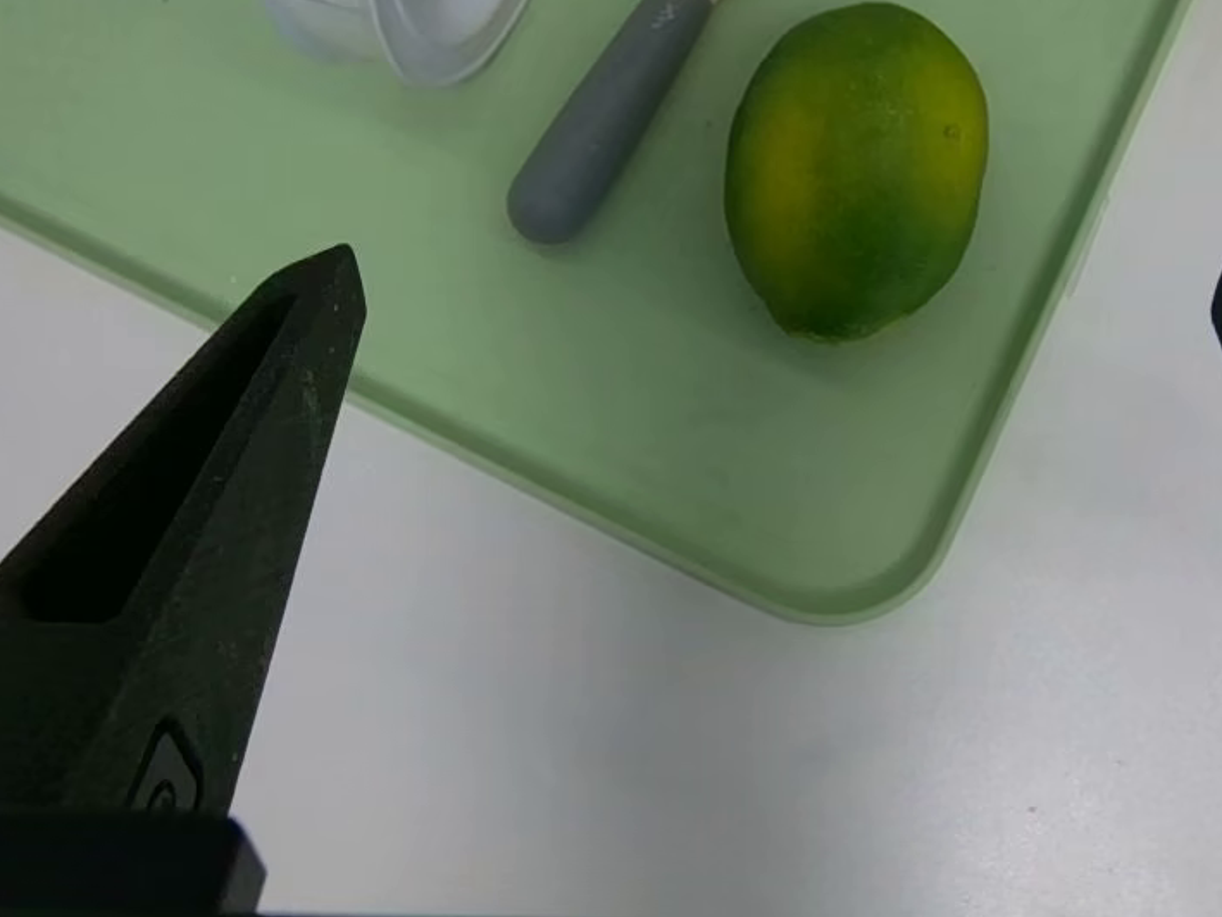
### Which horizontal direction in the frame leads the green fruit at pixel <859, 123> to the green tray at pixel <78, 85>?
Left.

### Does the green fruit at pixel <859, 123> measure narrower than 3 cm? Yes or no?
No.

